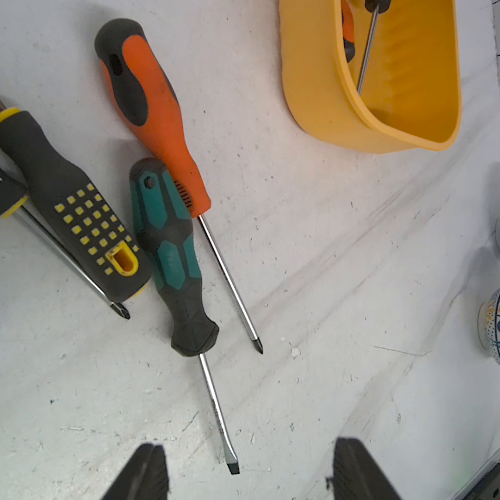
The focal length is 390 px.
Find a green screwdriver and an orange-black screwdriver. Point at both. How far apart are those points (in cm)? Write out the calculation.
Green screwdriver: at (163, 222), depth ≈ 19.5 cm
Orange-black screwdriver: at (140, 88), depth ≈ 19.4 cm
Difference in the image plane ≈ 6.3 cm
Depth difference = 19.5 − 19.4 = 0.1 cm
Straight-line distance = √(difference in the image plane² + depth difference²) = √(6.3² + 0.1²) = 6.3 cm
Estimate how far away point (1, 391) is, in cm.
17.3
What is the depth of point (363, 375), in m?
0.333
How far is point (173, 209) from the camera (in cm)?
19.8
